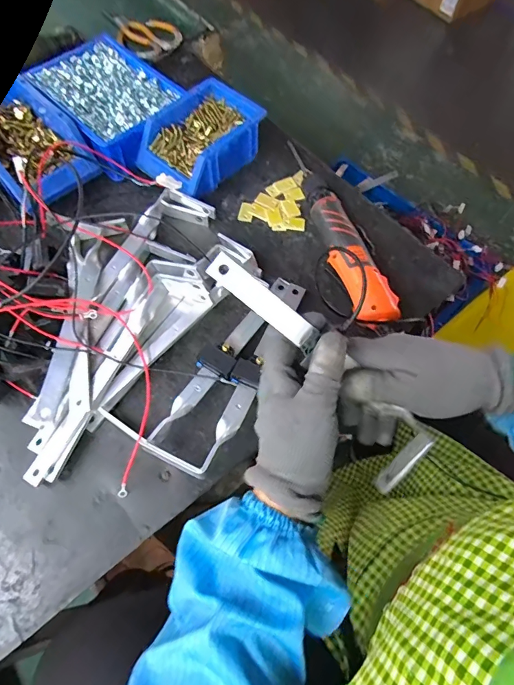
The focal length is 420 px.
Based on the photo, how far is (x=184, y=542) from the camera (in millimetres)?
306

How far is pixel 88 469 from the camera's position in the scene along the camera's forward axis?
41.2 cm

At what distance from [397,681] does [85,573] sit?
28.0 cm

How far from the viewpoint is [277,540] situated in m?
0.272

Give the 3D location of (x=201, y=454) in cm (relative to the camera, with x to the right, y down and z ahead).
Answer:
(-5.5, 11.2, 41.5)

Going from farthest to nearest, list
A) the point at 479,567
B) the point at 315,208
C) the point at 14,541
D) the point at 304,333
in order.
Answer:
1. the point at 315,208
2. the point at 14,541
3. the point at 304,333
4. the point at 479,567

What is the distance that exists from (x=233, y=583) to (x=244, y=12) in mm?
2750

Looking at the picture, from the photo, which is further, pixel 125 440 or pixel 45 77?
pixel 45 77

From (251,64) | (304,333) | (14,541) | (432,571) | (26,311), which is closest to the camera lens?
(432,571)

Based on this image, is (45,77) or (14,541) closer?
(14,541)

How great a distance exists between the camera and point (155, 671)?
26.2cm

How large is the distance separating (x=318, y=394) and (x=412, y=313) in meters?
0.248

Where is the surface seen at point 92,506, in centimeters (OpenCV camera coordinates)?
(-15.7, 15.7, 39.8)

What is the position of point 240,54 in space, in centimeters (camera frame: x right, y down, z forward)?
(-7.6, -129.3, 186.9)

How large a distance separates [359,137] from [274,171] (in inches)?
54.10

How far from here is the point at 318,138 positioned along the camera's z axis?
181.6 centimetres

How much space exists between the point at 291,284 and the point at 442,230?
93.2 cm

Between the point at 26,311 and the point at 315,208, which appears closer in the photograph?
the point at 26,311

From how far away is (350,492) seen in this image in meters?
0.685

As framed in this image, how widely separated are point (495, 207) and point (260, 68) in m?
1.203

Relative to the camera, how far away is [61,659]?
309 millimetres

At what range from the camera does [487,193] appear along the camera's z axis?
5.248ft

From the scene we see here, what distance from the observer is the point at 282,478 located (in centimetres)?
29.0
